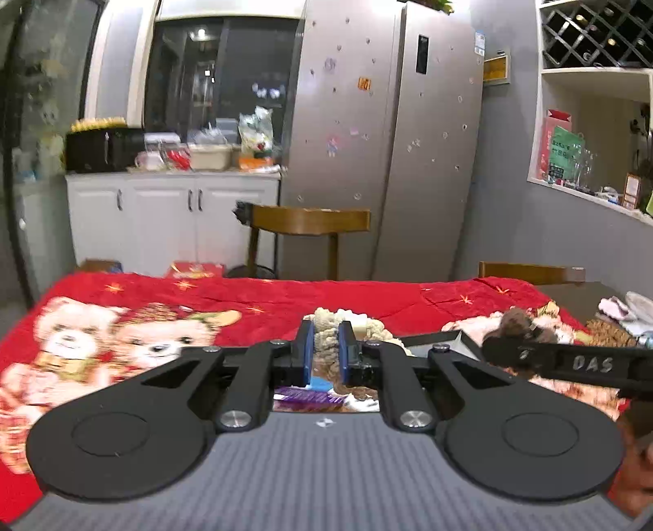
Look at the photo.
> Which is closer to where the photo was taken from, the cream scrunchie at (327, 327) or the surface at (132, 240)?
The cream scrunchie at (327, 327)
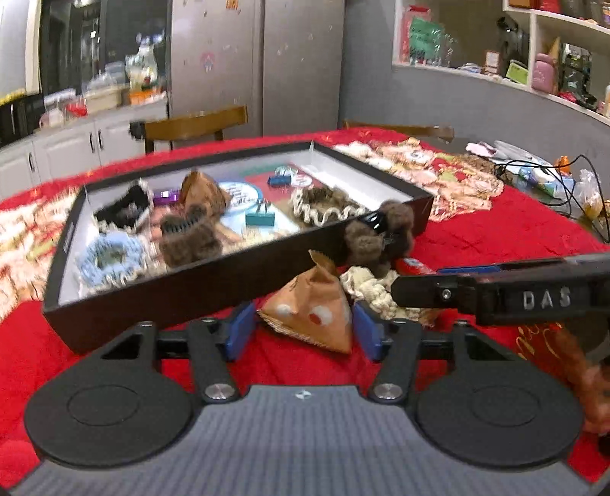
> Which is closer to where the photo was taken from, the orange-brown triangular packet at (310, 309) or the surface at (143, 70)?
The orange-brown triangular packet at (310, 309)
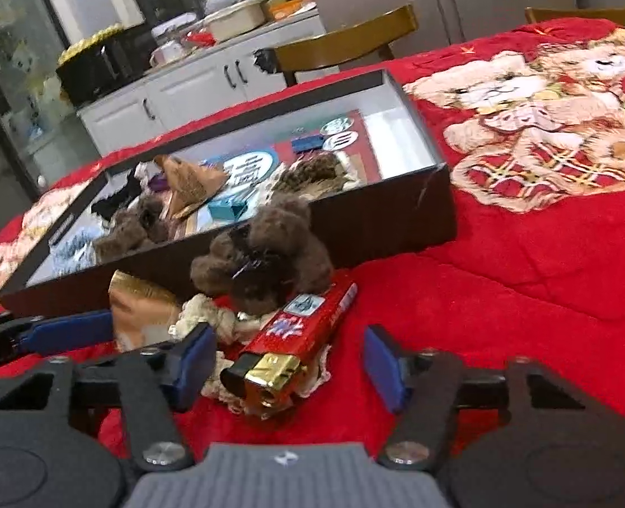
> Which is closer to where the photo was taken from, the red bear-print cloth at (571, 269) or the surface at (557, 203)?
The red bear-print cloth at (571, 269)
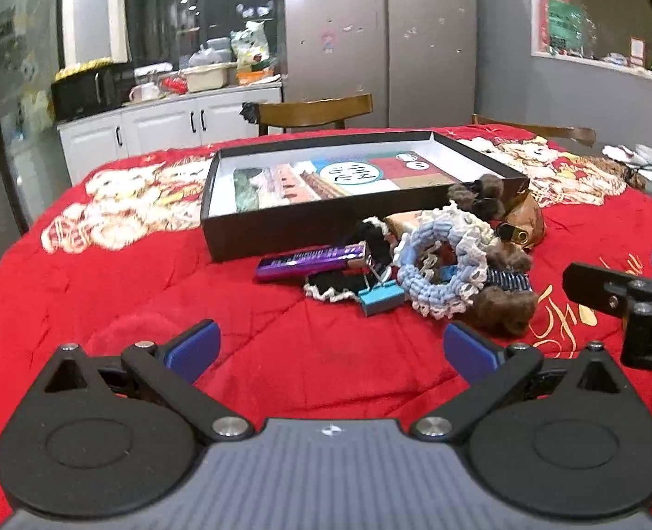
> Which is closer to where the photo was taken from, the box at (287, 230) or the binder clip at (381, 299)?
The binder clip
